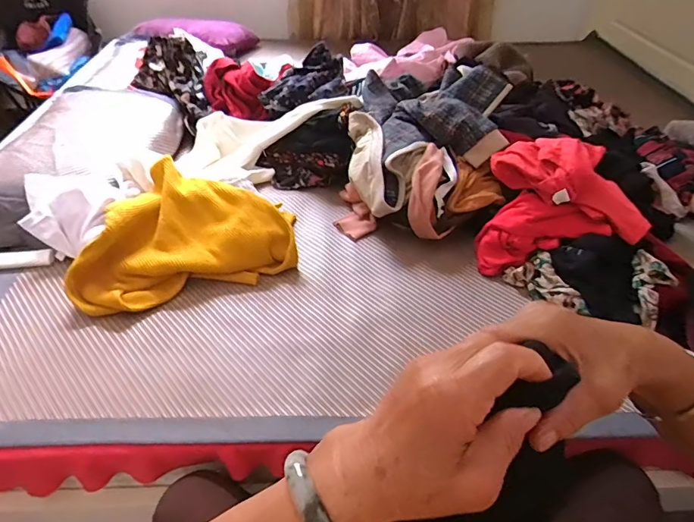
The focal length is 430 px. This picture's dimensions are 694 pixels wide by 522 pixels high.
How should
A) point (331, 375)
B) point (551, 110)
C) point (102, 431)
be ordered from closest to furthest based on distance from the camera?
point (102, 431)
point (331, 375)
point (551, 110)

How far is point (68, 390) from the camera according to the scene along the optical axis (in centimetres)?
69.5

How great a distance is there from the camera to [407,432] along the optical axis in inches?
8.79

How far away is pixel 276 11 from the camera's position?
1.749 meters

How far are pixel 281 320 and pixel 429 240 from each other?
1.122ft

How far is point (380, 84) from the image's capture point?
1094 mm

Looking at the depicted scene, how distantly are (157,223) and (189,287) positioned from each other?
14.7 centimetres

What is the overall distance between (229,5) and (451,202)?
4.801ft

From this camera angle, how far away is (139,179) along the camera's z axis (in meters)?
0.939

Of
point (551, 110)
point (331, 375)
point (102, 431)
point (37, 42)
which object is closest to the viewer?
point (102, 431)

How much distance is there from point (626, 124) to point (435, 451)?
1099mm

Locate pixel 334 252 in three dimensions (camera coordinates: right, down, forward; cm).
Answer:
(-2.6, -1.8, 91.6)

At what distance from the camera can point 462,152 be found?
0.924 m

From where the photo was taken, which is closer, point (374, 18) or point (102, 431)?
point (102, 431)

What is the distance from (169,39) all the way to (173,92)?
152 mm

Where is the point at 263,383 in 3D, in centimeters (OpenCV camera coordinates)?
(-15.3, 22.4, 79.4)

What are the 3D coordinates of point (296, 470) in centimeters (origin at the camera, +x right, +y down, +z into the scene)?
(-2.9, 12.1, 25.1)

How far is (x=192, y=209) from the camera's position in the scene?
856 mm

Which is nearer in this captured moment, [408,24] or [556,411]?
[556,411]

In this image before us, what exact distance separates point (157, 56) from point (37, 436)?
105.7cm

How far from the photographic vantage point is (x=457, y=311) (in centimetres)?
82.9

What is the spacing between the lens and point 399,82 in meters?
1.142

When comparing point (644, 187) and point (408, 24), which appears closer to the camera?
point (644, 187)
